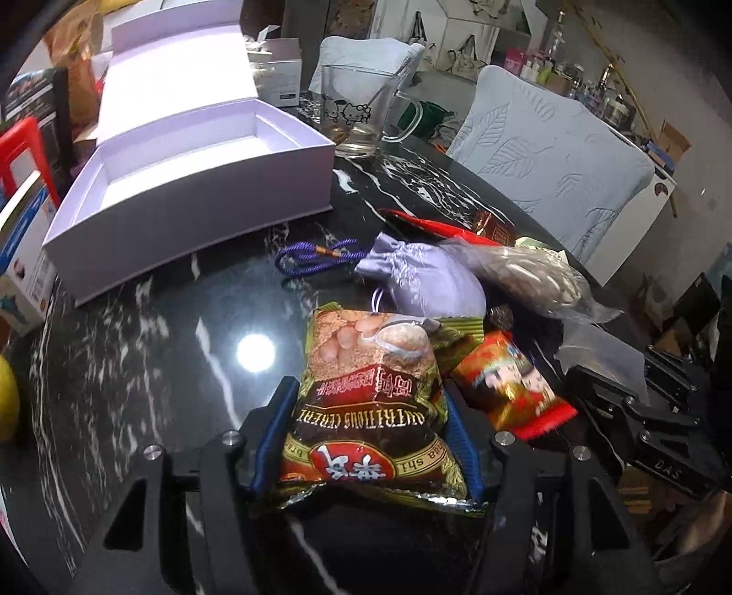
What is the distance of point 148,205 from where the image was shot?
123mm

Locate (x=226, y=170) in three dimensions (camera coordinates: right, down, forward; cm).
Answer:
(-8.5, -8.5, 14.2)

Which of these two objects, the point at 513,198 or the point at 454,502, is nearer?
the point at 454,502

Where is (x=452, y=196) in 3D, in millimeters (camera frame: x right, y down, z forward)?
(94, -121, 273)

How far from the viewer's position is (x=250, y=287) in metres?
0.158

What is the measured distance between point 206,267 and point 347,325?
118mm

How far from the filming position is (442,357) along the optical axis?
0.103 meters

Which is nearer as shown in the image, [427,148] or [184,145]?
[184,145]

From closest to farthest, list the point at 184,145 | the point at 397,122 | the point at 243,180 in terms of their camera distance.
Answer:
the point at 243,180 < the point at 184,145 < the point at 397,122

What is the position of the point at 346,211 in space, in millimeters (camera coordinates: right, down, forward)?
(-15, -81, 221)

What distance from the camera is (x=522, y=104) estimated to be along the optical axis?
1.368 feet

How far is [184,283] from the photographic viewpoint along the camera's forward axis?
0.497ft

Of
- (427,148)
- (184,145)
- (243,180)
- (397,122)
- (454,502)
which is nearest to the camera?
(454,502)

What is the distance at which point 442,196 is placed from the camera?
0.881 ft

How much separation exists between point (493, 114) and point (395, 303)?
1.952 feet

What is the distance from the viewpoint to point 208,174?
136 mm

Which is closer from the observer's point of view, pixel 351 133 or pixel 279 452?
pixel 279 452

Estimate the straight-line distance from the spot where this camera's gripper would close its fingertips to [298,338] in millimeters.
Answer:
41

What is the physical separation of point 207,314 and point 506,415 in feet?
0.525

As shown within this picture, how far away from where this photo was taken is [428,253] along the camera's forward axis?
0.157 meters

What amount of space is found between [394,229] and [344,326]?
0.435 ft

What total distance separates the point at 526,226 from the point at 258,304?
0.941 feet

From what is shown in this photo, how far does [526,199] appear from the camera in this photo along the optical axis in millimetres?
468

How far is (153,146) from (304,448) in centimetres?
37.2

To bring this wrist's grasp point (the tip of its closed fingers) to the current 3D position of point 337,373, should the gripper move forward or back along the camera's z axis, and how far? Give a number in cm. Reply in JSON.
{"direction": "back", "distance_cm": 3.8}

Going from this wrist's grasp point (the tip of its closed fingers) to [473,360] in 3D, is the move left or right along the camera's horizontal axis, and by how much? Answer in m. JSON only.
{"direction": "right", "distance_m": 0.051}

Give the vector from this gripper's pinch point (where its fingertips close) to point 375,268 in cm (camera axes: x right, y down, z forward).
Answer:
(0.7, -5.8, 2.7)
